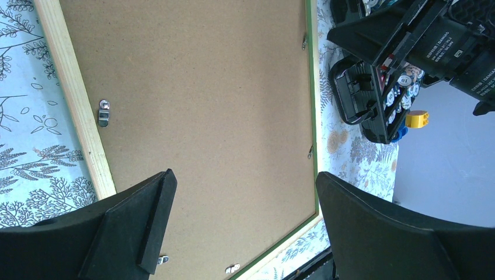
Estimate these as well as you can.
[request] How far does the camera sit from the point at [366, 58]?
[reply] 0.318 m
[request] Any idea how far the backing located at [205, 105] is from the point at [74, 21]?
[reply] 0.135 m
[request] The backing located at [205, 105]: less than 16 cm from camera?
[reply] No
